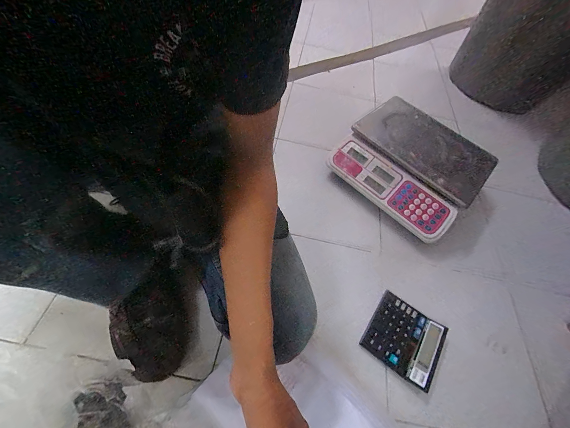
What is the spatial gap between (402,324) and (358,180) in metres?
0.329

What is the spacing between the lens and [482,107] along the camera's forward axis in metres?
0.787

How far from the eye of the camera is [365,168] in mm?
635

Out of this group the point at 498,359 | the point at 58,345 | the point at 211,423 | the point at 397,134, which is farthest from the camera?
the point at 397,134

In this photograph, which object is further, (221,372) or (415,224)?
(415,224)

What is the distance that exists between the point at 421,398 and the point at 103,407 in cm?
50.5

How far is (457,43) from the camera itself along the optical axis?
1024 millimetres

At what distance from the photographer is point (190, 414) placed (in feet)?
1.243

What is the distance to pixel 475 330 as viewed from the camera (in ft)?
1.694

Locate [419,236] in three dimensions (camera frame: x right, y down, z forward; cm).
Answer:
(30.9, 5.2, 59.5)

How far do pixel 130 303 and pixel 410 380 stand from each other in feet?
1.572

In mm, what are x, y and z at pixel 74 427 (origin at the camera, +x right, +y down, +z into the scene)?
(-283, 288, 350)

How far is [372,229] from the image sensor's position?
625 millimetres

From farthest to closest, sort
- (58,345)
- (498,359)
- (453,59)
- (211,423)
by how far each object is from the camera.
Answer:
(453,59)
(498,359)
(58,345)
(211,423)

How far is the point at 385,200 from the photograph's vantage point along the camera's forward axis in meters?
0.616

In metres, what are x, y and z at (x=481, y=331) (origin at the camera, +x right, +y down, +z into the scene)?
(0.395, 0.235, 0.517)

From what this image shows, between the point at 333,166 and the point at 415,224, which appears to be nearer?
the point at 415,224

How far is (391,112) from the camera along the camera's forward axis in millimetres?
729

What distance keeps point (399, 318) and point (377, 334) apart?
0.197 ft

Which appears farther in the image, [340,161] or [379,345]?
[340,161]

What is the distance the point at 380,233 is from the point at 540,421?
421mm

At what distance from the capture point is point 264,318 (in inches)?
11.44

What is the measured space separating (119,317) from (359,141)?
2.003 feet
